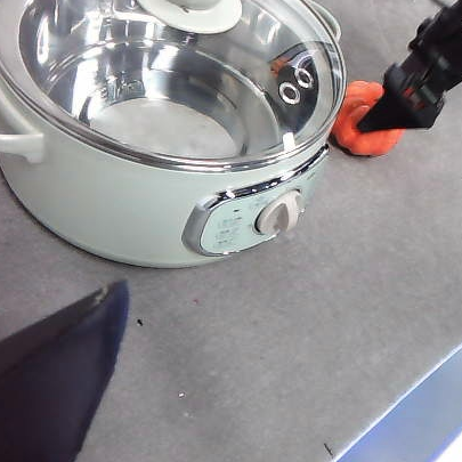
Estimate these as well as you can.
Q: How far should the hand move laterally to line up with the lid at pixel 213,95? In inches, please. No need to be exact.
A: I'd say 3 inches left.
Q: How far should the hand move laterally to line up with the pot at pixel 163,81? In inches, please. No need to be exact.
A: I'd say 5 inches left.
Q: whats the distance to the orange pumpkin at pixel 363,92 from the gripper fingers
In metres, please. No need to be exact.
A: 0.42 metres away.
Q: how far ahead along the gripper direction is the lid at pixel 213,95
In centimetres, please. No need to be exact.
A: 38 centimetres.
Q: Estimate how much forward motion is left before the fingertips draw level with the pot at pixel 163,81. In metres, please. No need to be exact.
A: The pot at pixel 163,81: 0.37 metres.
